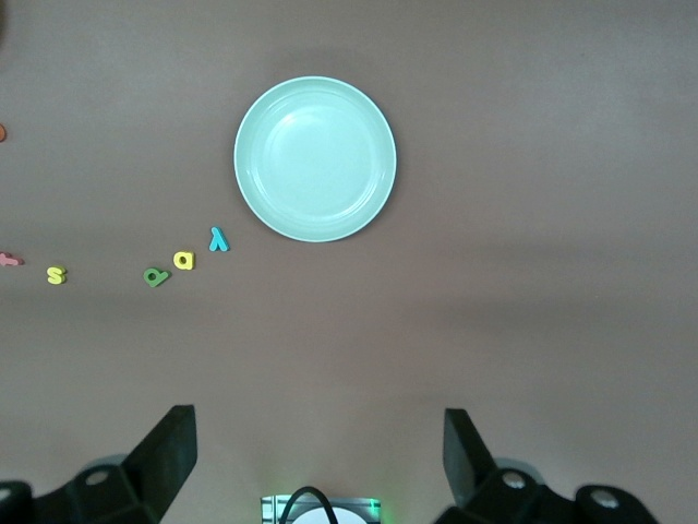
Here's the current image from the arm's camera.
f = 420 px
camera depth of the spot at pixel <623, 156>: 53 cm.
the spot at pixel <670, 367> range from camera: 61 cm.
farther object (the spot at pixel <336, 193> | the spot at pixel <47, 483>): The spot at pixel <47, 483>.
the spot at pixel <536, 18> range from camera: 49 cm.
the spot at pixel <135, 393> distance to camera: 64 cm.
